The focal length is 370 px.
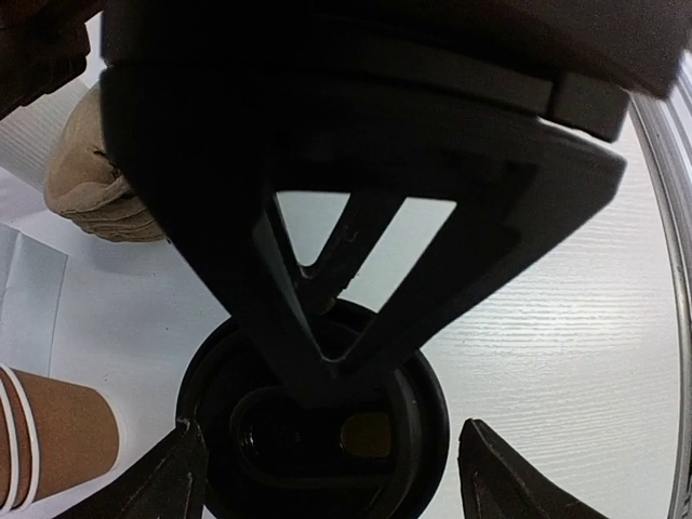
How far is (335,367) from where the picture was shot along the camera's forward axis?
78 millimetres

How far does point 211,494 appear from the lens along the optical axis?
0.093 m

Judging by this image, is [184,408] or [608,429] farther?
[608,429]

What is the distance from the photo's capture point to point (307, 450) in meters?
0.096

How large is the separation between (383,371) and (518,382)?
0.148m

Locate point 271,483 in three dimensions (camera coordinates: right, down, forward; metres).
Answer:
(-0.019, 0.068, 0.094)

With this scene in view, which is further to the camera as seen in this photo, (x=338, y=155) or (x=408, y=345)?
(x=408, y=345)

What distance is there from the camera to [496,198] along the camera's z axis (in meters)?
0.047

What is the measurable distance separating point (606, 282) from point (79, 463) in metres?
0.336

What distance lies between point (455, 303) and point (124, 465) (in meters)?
0.257

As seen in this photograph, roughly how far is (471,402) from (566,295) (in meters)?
0.086

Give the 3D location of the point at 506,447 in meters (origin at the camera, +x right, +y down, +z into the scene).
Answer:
(0.041, 0.047, 0.074)

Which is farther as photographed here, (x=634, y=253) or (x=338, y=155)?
(x=634, y=253)

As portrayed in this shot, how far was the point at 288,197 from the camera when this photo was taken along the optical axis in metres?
0.242

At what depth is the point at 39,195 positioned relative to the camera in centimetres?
29.4

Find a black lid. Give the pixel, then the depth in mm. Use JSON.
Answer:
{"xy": [325, 434], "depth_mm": 97}

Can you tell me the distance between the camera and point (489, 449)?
0.074 metres

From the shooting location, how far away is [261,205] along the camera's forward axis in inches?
1.62
